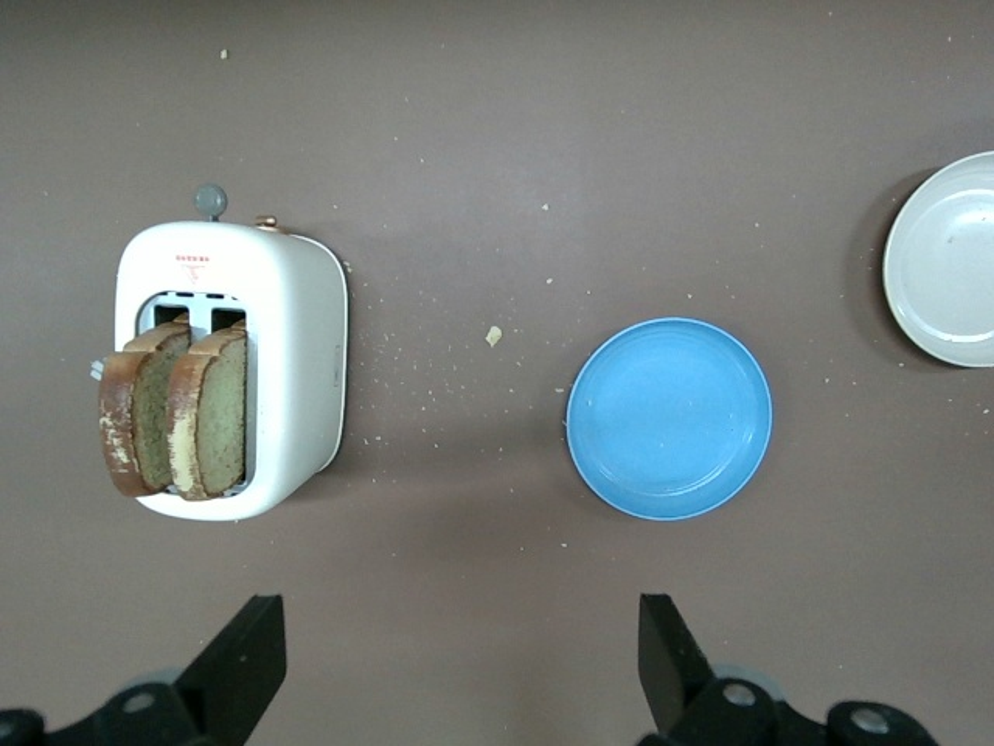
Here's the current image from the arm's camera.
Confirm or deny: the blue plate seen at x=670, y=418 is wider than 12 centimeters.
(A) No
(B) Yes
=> B
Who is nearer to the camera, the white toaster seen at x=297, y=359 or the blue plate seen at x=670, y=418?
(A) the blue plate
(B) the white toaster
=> B
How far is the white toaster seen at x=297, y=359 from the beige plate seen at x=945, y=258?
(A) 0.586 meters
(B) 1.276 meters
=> A
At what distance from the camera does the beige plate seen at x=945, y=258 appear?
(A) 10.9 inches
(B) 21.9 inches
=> B
